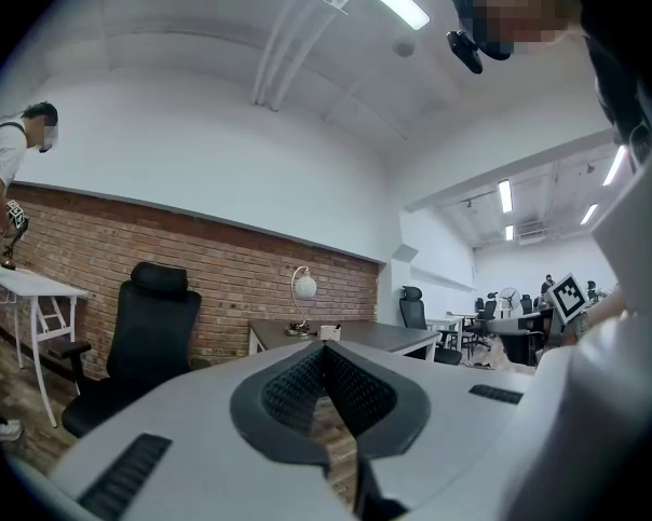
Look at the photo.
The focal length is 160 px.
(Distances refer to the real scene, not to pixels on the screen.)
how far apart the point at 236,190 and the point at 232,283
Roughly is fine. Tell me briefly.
Straight line: 0.7 meters.
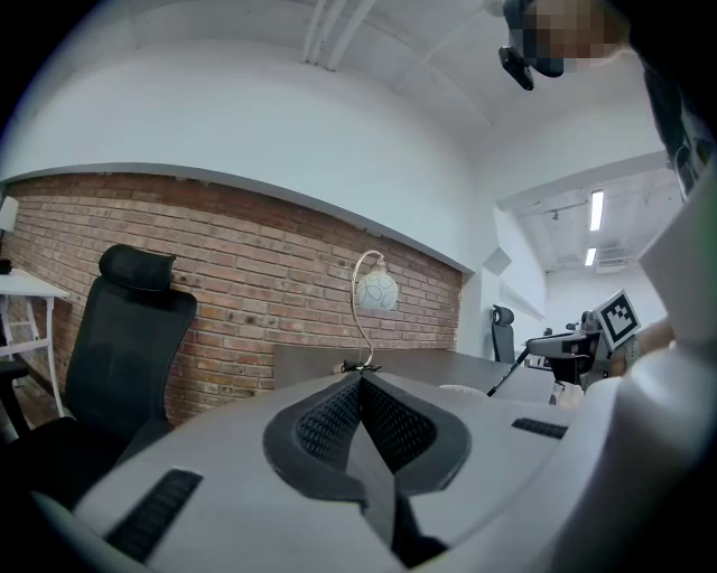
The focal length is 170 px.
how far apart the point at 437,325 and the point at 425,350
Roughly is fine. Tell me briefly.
Straight line: 0.3 meters.
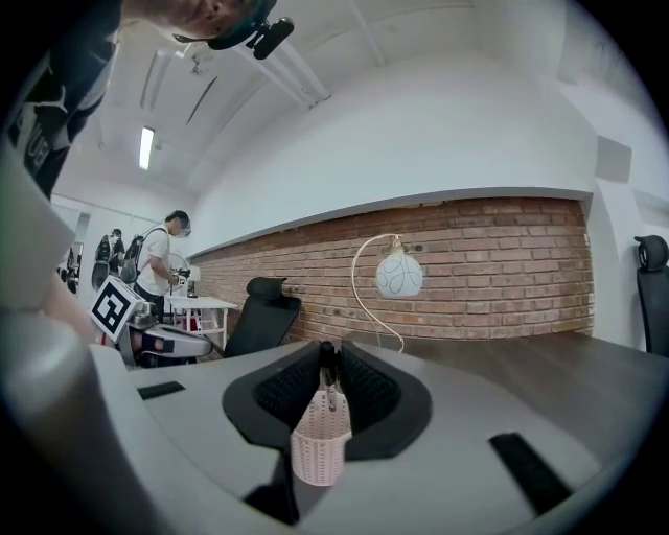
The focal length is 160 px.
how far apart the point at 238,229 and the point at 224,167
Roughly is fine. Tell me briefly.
Straight line: 2.0 meters.
